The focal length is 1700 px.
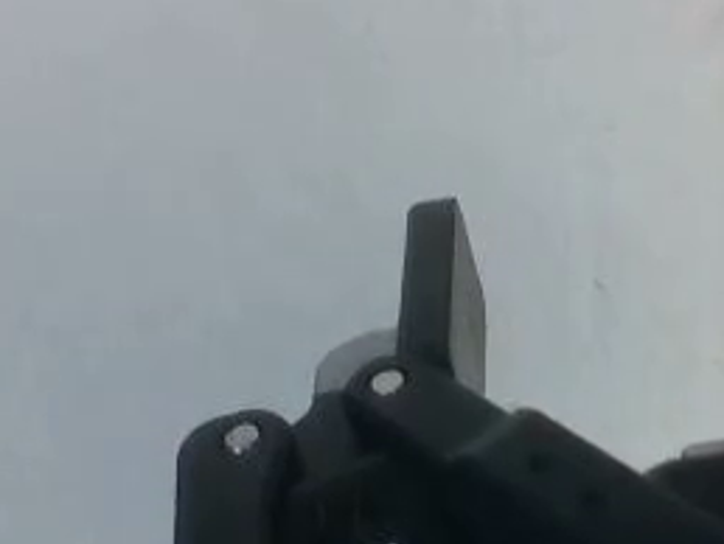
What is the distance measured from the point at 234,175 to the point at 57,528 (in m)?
0.187

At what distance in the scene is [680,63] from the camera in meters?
0.517

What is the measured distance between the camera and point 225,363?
0.613 metres

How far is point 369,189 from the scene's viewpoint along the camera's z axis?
1.838 feet

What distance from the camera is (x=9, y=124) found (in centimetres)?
56.8

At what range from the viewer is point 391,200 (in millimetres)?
562

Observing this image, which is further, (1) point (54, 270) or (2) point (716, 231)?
(1) point (54, 270)

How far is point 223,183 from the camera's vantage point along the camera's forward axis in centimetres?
56.8

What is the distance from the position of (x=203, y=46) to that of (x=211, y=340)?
11.5 centimetres

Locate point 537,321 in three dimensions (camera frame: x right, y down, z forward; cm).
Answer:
(5.9, 1.6, 58.0)

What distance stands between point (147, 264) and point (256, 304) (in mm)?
38

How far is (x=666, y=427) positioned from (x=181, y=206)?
7.28 inches

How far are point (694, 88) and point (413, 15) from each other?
3.45 inches

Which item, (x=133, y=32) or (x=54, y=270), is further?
(x=54, y=270)

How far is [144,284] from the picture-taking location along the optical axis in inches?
23.52

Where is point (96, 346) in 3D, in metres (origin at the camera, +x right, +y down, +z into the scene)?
(-0.093, 0.027, 0.616)

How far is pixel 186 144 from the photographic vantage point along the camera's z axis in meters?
0.562

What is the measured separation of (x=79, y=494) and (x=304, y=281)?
0.141m

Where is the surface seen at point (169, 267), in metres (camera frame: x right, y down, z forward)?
(-0.064, -0.001, 0.592)

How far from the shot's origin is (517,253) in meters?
0.566
